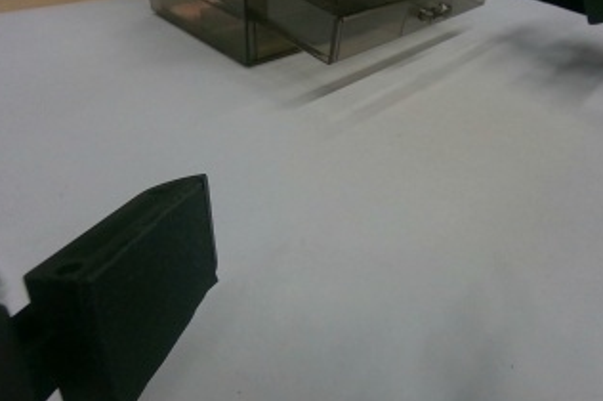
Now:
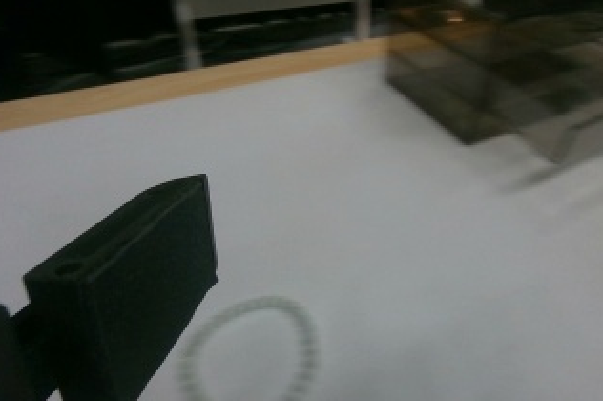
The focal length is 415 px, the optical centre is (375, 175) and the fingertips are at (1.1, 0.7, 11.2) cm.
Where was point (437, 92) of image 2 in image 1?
[209, 14]
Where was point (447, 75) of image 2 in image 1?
out of view
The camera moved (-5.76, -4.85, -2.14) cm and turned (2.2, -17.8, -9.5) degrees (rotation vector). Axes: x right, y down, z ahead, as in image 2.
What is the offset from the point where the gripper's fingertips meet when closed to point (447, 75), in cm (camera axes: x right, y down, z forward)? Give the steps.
In image 1: out of view, so can't triangulate
Depth: about 33.6 cm
Right of the camera = (x - centre x) * depth / focal length = (447 - 375) * 33.6 / 415 = 5.8 cm
Down from the camera = (y - centre y) * depth / focal length = (75 - 175) * 33.6 / 415 = -8.1 cm
From the fingertips = (right, down, depth) - fingertips = (5.8, -8.1, 33.6) - (1.1, 0.7, 11.2) = (4.7, -8.8, 22.4) cm
Would the fingertips close on that exact spot? no
